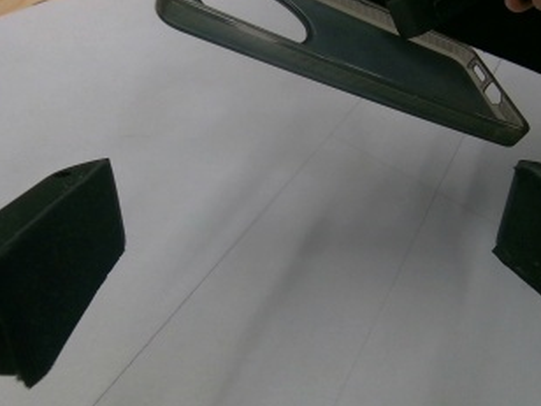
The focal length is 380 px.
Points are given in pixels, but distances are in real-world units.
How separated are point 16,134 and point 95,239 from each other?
233mm

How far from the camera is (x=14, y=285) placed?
0.06 metres

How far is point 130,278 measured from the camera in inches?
8.26

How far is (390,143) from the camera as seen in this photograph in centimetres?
30.7

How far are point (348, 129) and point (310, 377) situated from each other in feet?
0.64

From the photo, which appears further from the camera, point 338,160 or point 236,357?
point 338,160

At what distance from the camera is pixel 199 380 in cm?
18.2

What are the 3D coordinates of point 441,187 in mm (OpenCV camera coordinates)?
(130, -12, 284)

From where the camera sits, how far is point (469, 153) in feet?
1.02

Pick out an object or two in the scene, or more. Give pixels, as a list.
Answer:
- case (353,60)

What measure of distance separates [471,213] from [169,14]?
242 millimetres

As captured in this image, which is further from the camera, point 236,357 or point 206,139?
point 206,139

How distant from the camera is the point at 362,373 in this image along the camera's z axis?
0.634 ft

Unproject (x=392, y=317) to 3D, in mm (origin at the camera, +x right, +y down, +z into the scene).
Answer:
(70, 65, 214)

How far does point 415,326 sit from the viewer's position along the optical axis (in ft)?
0.70

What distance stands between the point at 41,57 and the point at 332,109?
0.24m

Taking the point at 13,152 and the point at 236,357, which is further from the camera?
the point at 13,152

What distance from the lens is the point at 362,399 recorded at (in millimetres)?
185
